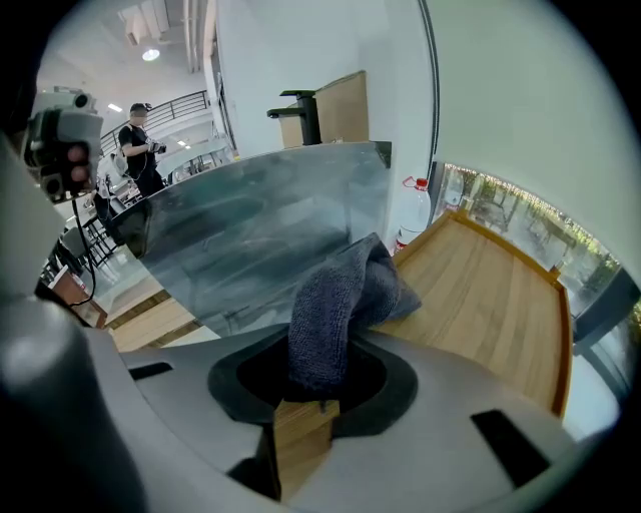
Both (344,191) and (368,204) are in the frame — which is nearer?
(344,191)

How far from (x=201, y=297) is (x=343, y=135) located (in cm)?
54.6

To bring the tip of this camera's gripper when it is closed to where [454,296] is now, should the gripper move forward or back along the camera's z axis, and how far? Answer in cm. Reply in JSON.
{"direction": "forward", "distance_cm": 2.7}

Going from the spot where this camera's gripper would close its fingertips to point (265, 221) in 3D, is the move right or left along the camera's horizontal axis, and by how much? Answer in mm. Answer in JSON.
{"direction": "left", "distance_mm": 71}

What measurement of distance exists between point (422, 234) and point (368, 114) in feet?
1.163

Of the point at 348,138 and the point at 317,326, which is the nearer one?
the point at 317,326

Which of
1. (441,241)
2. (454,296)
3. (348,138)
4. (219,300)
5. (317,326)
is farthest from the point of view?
(348,138)

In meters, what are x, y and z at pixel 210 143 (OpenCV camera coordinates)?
(-0.941, -0.946, 0.998)

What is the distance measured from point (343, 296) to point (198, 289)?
0.236 m

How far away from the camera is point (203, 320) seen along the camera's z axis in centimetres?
22.7

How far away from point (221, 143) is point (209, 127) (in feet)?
14.558

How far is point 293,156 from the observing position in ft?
0.630

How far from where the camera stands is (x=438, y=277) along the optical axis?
0.509ft

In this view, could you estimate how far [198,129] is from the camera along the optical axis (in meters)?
3.159

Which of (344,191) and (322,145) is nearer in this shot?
(322,145)

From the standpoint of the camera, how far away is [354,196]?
0.295 meters

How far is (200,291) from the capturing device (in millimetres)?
203

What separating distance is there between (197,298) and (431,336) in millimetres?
317

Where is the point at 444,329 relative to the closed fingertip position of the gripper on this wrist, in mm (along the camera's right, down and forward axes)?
(130, 23, 6)

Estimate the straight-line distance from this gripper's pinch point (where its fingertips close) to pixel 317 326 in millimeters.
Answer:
28

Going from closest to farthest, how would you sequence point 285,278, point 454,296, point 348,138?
point 454,296
point 285,278
point 348,138

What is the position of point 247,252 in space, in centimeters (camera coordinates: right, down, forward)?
(-10.9, 0.3, 22.5)

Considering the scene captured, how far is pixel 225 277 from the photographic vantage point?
22.0 cm

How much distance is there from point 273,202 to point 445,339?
262mm

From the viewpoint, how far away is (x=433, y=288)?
14.6 cm

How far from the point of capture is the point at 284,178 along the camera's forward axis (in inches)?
7.93

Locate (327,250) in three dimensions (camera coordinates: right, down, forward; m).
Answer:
(0.020, 0.000, 0.326)
